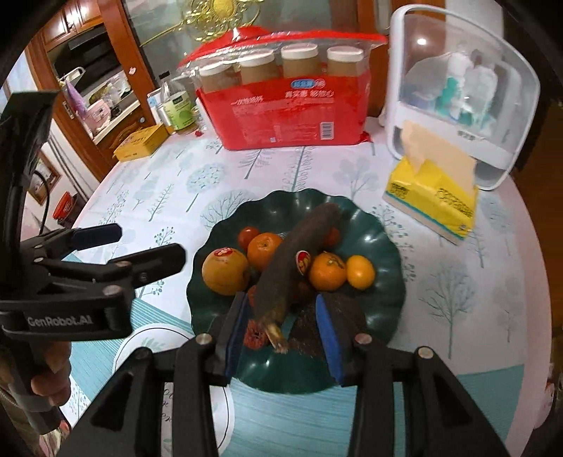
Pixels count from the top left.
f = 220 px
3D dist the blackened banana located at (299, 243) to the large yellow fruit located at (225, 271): 7.7 cm.
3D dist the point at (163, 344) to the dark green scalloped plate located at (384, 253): 29.1 cm.
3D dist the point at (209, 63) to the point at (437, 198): 38.3 cm.
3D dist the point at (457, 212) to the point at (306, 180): 22.8 cm.
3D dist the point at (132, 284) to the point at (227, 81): 32.7 cm.
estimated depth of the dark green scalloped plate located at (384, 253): 22.1 cm.
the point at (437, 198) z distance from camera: 21.4 cm.
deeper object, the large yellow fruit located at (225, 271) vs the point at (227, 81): The point at (227, 81).
